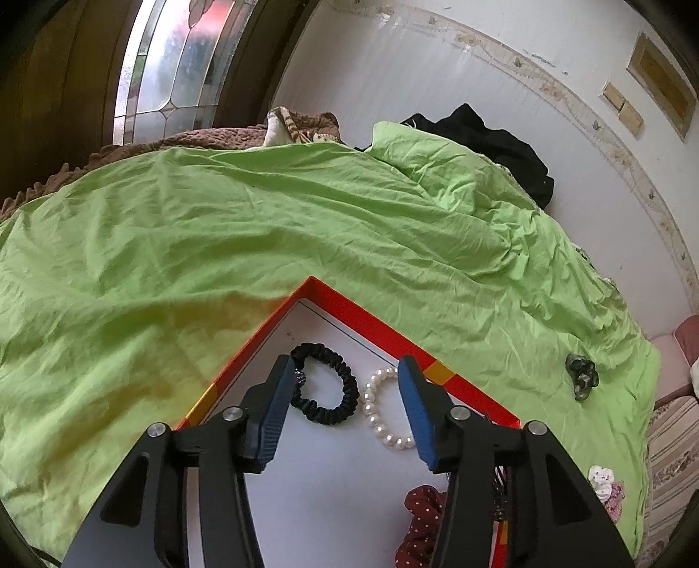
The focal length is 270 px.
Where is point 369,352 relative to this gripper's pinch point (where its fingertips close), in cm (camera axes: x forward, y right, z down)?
(8.6, 1.9, 1.5)

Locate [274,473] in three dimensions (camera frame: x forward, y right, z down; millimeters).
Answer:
(124, -42, 104)

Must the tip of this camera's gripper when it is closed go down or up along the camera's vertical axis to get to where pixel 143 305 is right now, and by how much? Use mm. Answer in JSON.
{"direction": "up", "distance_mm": 26}

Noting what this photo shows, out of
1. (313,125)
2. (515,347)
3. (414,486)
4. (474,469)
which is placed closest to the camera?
(474,469)

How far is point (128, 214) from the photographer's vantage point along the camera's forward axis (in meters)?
0.175

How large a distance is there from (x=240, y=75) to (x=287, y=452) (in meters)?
0.979

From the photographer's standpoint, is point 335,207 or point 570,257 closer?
point 335,207

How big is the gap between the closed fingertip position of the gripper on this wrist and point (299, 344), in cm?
6.8

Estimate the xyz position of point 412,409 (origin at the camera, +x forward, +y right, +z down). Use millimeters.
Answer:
(91, 24, 44)

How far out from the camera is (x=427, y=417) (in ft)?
0.248

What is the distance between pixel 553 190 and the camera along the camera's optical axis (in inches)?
22.80

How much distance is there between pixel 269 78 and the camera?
2.333 feet

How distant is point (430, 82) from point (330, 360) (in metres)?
0.846

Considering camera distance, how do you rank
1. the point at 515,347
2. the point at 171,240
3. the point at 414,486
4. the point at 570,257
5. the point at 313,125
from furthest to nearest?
1. the point at 313,125
2. the point at 570,257
3. the point at 515,347
4. the point at 171,240
5. the point at 414,486

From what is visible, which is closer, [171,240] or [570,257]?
[171,240]

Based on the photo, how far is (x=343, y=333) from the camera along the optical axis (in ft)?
0.713

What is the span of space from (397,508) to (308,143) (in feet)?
1.576

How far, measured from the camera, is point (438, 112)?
2.113 feet

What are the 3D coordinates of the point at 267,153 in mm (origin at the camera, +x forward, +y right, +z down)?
(349, -120, -207)

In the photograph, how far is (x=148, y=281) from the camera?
0.153m

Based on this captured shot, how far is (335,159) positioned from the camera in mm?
418

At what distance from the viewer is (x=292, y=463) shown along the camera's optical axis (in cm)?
13.3

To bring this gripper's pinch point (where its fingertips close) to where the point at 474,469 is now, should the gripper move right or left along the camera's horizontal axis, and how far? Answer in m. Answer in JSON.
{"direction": "right", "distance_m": 0.032}

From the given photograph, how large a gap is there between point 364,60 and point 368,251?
2.559 ft

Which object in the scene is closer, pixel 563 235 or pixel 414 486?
pixel 414 486

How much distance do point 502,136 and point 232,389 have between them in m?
0.780

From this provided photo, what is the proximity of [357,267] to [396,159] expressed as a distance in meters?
0.350
